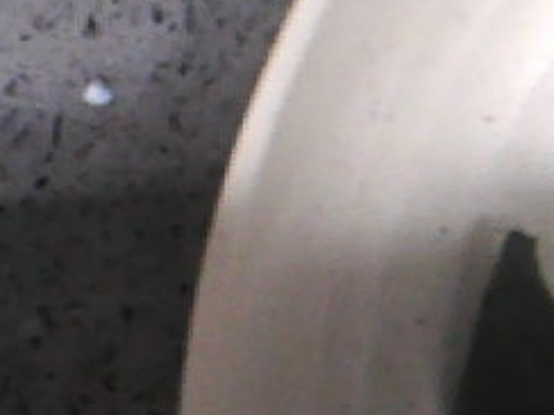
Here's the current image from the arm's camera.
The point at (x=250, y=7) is 0.0 inches above the countertop.
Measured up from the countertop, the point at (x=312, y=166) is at 0.7 inches.
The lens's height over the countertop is 5.1 inches.
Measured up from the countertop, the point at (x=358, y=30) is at 0.9 inches.
